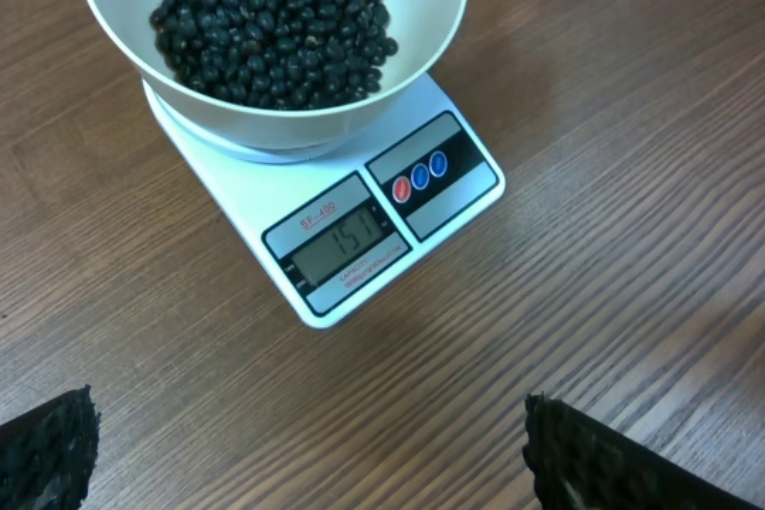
What direction, left or right, puts the gripper in line with the display located at (356,233)?
Right, I think.
What direction, left or right, puts the gripper in line with the bowl located at (268,129)?
Left, I think.
Is the gripper going to be short of the display located at (356,233) even after moving 7.7 centimetres in the direction it points?
yes
How big a vertical shift, in the gripper frame, aims the gripper at the bowl located at (268,129) in centimetres?
Shift 3.6 centimetres up to line up.
